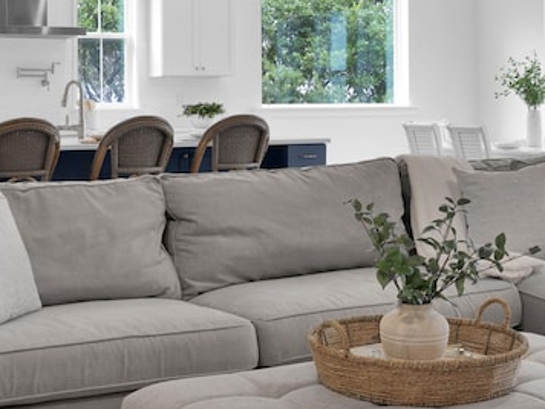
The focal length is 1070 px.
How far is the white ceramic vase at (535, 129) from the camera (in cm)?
708.2
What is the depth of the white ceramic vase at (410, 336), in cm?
244.7
